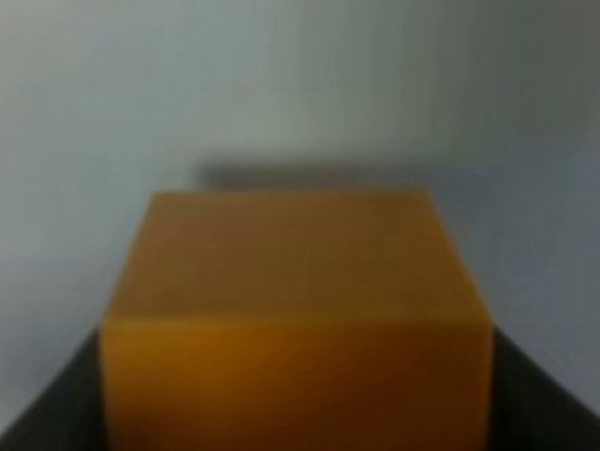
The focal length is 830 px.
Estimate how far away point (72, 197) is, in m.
0.15
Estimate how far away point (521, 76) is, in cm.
14.1
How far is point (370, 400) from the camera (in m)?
0.10
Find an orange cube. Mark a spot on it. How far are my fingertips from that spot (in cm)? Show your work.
Where the fingertips would meet: pixel (271, 352), depth ≈ 12.0 cm
Orange cube: pixel (295, 322), depth ≈ 9.9 cm
Forward = object depth - fingertip depth = 9.9 - 12.0 = -2.1 cm
Right of the fingertips ≈ 0.2 cm
Down from the fingertips ≈ -0.9 cm
Distance = √(forward² + right² + down²) = √((-2.1)² + 0.2² + (-0.9)²) = 2.3 cm
